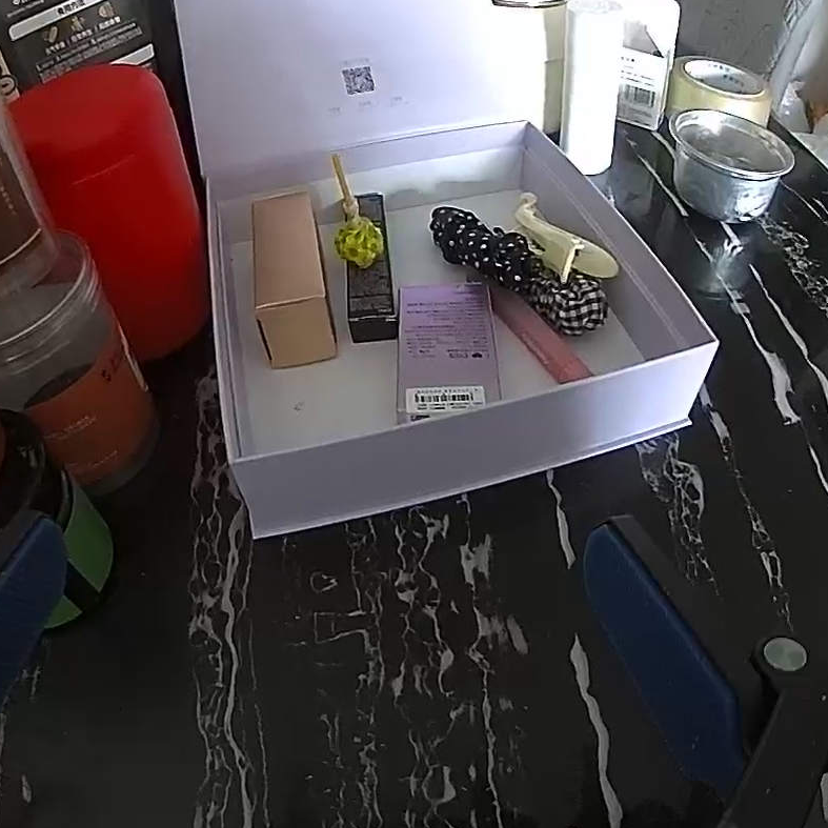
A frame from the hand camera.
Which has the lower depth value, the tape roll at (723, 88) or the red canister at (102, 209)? The red canister
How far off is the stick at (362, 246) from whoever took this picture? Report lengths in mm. 356 mm
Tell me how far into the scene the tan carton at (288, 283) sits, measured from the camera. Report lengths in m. 0.327 m
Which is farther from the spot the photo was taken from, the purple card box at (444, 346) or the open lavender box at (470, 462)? The purple card box
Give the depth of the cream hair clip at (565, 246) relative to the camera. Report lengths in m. 0.324 m
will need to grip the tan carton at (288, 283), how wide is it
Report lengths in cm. 3.7 cm
